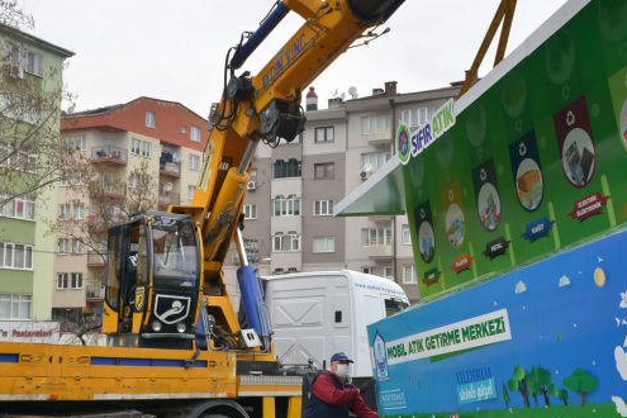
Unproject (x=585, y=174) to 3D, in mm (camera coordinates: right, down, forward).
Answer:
(1962, -250, 6629)

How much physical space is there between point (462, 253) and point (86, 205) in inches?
1424

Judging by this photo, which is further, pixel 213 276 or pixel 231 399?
pixel 213 276

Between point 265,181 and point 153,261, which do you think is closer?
point 153,261

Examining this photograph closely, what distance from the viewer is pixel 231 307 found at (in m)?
11.8

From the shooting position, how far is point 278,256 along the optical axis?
60.5 meters

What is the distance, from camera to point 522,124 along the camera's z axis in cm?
700

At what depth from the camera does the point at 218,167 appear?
38.8 feet

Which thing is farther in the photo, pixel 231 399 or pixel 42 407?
pixel 231 399

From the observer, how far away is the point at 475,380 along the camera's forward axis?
615cm

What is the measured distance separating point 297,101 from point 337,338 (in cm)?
345

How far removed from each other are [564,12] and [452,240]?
3.55 metres

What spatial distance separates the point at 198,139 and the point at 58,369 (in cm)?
6582

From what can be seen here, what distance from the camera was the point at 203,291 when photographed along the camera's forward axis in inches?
441

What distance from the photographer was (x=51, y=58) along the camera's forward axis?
44109 mm

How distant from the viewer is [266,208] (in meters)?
62.0

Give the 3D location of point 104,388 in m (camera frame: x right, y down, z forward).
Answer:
(-1.90, 1.63, 8.41)

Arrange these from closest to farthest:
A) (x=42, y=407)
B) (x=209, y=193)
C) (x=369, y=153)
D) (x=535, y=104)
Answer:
(x=535, y=104) < (x=42, y=407) < (x=209, y=193) < (x=369, y=153)

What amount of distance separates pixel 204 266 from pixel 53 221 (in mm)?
30855

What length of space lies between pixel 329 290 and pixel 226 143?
269cm

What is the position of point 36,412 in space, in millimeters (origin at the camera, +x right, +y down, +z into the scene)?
(-2438, 1788, 8122)

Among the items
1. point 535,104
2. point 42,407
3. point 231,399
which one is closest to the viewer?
point 535,104

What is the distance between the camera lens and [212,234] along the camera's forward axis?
11807 mm
